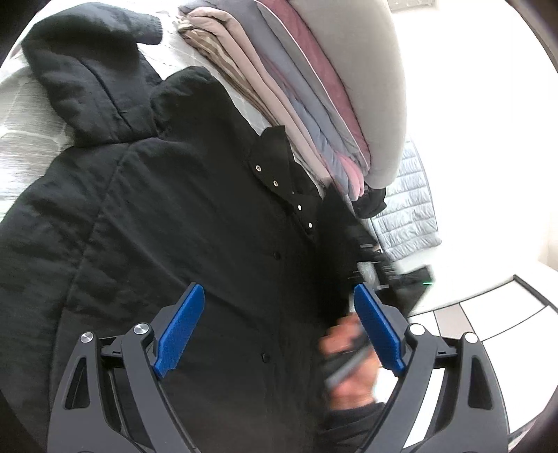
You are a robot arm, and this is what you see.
please estimate depth for the spot at pixel column 259, row 389
Answer in centimetres. No need to be exact. about 22 cm
Is the spot at pixel column 325, row 58 in front of the spot at pixel column 133, row 321, as seen from the camera? Yes or no? no
The spot at pixel column 161, row 199 — depth (centimetres)? No need to be exact. about 19 cm
What's farther from the viewpoint: the spot at pixel column 150, row 266 or the spot at pixel column 365, row 107? the spot at pixel column 365, row 107
the depth at the spot at pixel column 280, row 97 (centimetres)? No need to be exact. about 48 cm
how far away is the spot at pixel column 259, row 389 from the spot at pixel column 133, row 321
Answer in centimetres. No need to be exact. about 18 cm
What is the distance between the spot at pixel column 161, row 199 and the spot at pixel column 150, row 266, measured point to point (centimetres)? No need to be exact. about 7 cm
